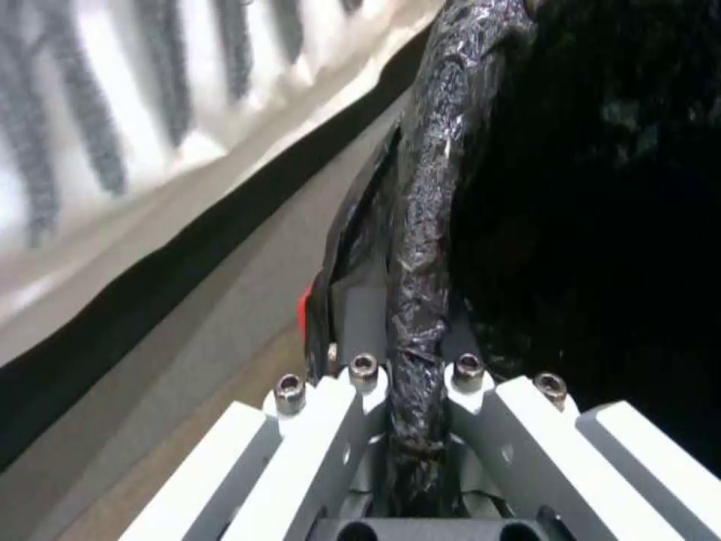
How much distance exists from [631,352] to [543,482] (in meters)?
0.184

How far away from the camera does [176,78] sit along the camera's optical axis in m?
0.212

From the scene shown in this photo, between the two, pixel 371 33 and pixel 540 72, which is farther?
pixel 371 33

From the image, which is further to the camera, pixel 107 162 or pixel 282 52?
pixel 282 52

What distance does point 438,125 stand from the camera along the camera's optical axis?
0.103 m

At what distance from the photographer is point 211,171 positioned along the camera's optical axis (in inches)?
10.01

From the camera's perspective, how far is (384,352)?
3.93 inches

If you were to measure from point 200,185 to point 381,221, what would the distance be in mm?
169

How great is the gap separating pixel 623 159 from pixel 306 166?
1.097 feet

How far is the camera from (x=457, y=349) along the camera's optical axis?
100mm

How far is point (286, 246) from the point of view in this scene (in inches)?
19.27

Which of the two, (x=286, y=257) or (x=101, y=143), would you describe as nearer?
(x=101, y=143)

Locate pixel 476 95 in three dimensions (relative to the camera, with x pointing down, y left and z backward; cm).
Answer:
(-3.9, -3.3, -10.7)

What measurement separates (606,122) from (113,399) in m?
0.446

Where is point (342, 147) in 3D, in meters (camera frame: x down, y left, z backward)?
(-0.126, 0.028, -0.493)

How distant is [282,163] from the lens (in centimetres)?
40.1

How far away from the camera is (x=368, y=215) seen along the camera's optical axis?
14.2cm
